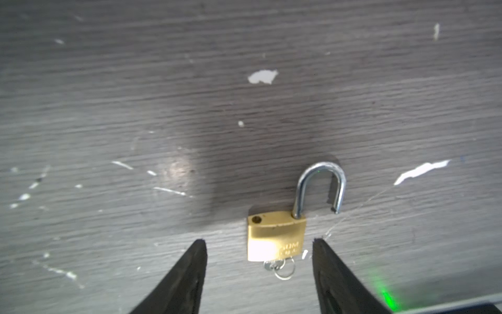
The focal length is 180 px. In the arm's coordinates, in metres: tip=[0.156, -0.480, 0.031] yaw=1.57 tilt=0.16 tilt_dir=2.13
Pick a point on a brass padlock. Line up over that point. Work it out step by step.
Brass padlock: at (276, 229)
Going straight down, the gripper lands at: (254, 238)
Offset right in the picture ≈ 0.013 m
Offset up in the picture ≈ 0.005 m
Picture right, in the arm's axes = (cos(yaw), sin(yaw)) = (cos(1.57), sin(1.57)) = (0.001, 1.000)
Picture up, in the arm's axes = (-sin(yaw), cos(yaw)) = (-1.000, 0.001)
Move = offset right × picture right + offset up × picture up = 0.013 × (0.001, 1.000) + 0.005 × (-1.000, 0.001) = (-0.005, 0.013) m
Goal = tip + move = (0.156, -0.480) + (-0.005, 0.013) = (0.151, -0.467) m
Distance to move = √((-0.005)² + 0.013²) = 0.014 m
Lined up already (within 0.02 m)? 0.014 < 0.02, so yes
